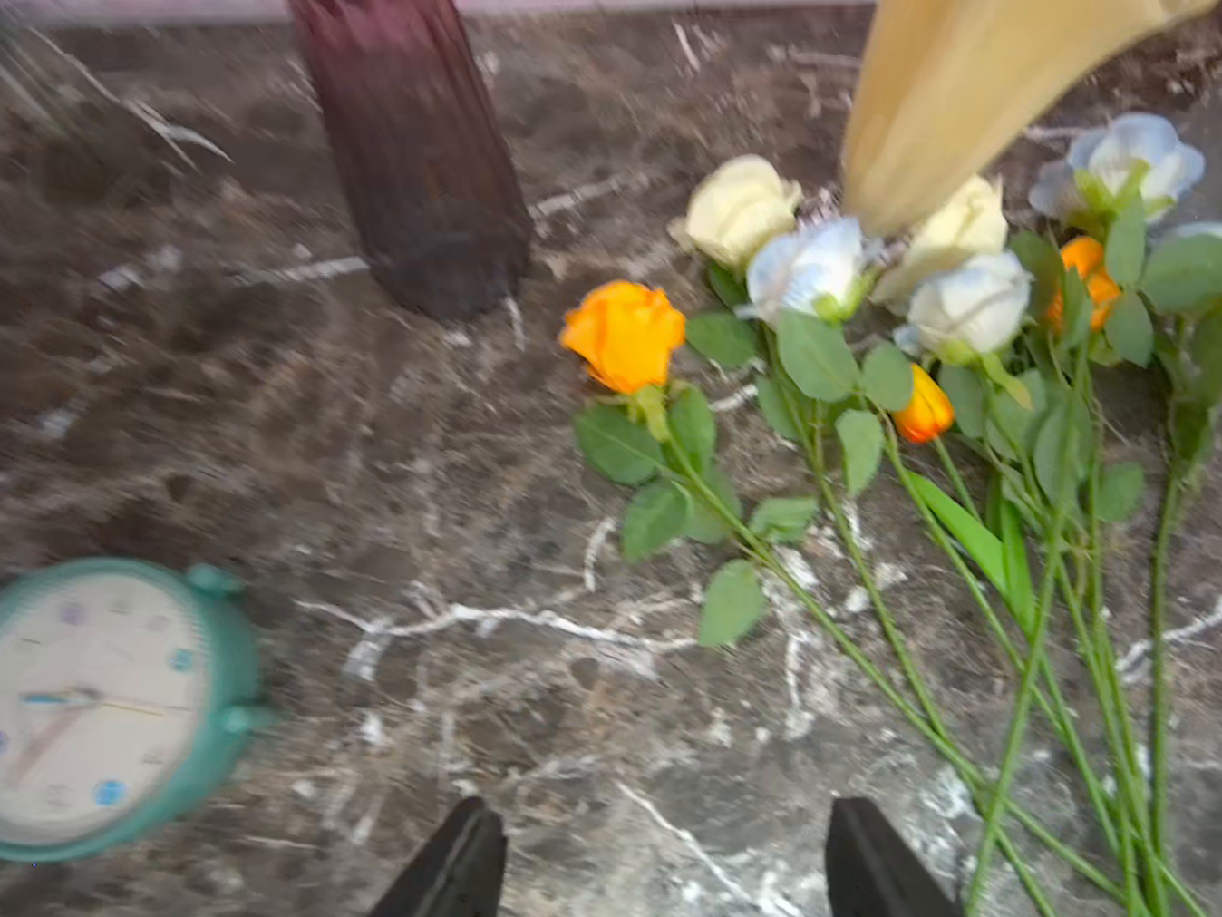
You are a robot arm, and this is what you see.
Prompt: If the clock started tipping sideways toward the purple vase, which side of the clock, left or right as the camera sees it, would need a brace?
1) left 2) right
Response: 2)

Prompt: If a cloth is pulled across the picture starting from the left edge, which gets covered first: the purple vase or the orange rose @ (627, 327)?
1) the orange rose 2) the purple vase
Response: 2)

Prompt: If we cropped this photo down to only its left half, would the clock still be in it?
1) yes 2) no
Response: 1)

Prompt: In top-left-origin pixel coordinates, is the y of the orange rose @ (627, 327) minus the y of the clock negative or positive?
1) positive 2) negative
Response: 2)

